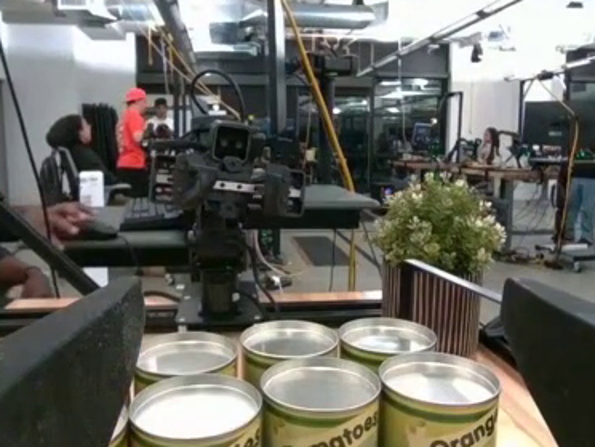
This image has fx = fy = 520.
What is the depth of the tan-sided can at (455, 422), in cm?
27.6
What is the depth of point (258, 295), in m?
0.853
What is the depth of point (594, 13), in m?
5.119
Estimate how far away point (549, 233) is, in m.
4.492
